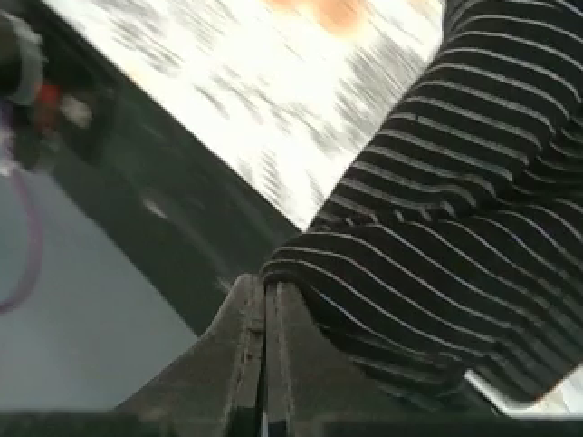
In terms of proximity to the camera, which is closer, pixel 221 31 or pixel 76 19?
pixel 221 31

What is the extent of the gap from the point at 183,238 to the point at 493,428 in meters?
0.427

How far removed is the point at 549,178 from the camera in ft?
0.584

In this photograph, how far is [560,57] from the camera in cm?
17.4

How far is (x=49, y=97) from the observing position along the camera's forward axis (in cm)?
52.0

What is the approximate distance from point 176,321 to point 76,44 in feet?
0.669

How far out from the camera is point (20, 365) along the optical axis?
670 mm

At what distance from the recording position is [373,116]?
335 mm

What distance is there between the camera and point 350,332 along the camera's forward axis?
0.500 feet

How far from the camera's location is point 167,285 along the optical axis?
47.8 cm

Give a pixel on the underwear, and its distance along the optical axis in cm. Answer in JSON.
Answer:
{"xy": [562, 173], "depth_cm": 17.9}

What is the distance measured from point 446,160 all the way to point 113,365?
439 millimetres

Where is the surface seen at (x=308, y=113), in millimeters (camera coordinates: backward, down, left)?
(-361, -53, -8)

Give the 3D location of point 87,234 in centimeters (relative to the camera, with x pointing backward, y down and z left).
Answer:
(-53.2, 1.2, 15.4)

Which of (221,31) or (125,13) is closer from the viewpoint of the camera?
(221,31)

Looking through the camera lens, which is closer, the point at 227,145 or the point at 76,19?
the point at 227,145

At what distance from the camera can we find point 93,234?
1.733ft
